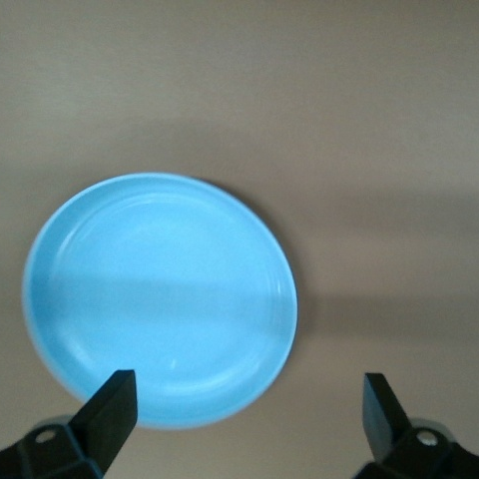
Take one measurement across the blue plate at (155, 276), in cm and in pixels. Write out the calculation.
Physical size ≈ 20.1 cm
Opposite edges: (34, 242), (288, 354)
Size in the image = √((288 - 34)² + (354 - 242)²) = 278 px
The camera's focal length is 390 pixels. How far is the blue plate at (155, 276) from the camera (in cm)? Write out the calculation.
Distance from the camera = focal length × physical size / size in the image = 390 × 20.1 / 278 = 28.2 cm
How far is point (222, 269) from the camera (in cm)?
29.2
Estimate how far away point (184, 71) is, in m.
0.266
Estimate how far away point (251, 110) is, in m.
0.272
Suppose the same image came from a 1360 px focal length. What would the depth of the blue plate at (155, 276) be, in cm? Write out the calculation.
Distance from the camera = focal length × physical size / size in the image = 1360 × 20.1 / 278 = 98.3 cm
